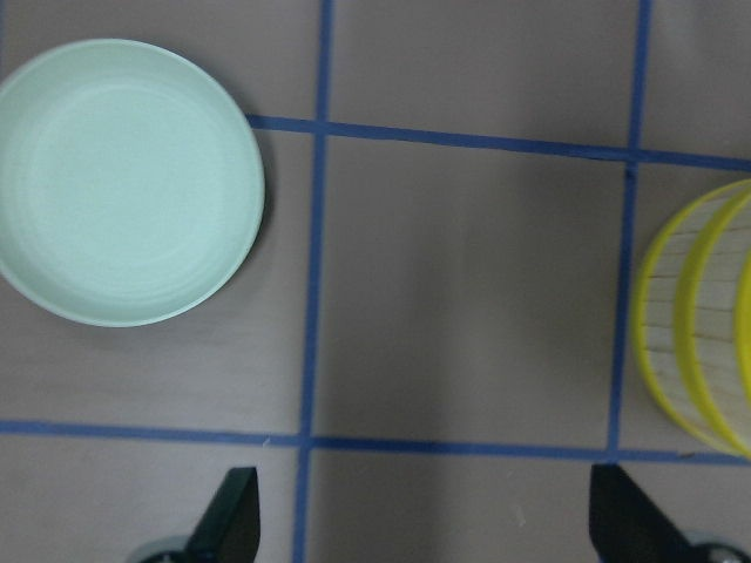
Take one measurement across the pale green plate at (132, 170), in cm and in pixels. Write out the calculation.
Real span ≈ 19.9 cm
Opposite edges: (132, 41), (132, 325)
Span in pixels = 325 - 41 = 284 px
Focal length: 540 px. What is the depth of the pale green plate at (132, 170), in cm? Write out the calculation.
Distance = focal length * real span / span in pixels = 540 * 19.9 / 284 = 37.8 cm
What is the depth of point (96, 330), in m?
0.405
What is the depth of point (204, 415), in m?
0.411
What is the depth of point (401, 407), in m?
0.422
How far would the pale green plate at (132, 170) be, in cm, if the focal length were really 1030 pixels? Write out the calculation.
Distance = focal length * real span / span in pixels = 1030 * 19.9 / 284 = 72.2 cm
